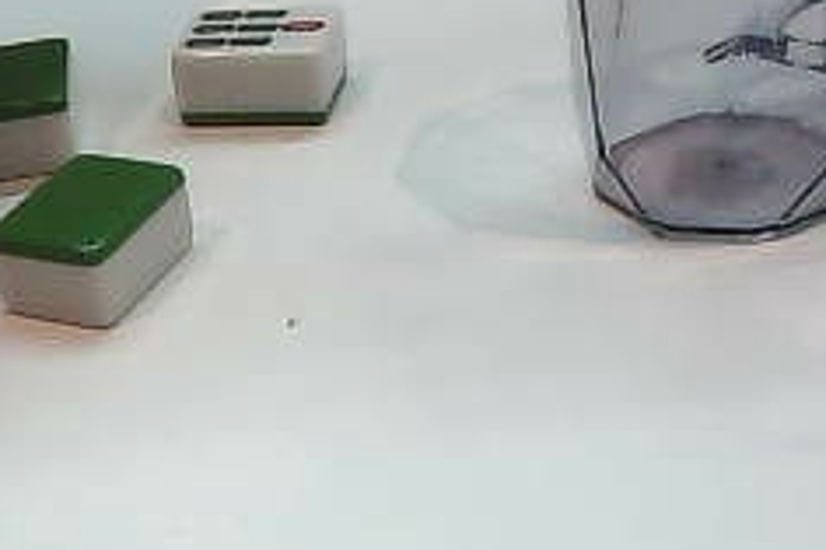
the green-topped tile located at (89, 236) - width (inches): 2.1
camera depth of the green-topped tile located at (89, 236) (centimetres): 37.3
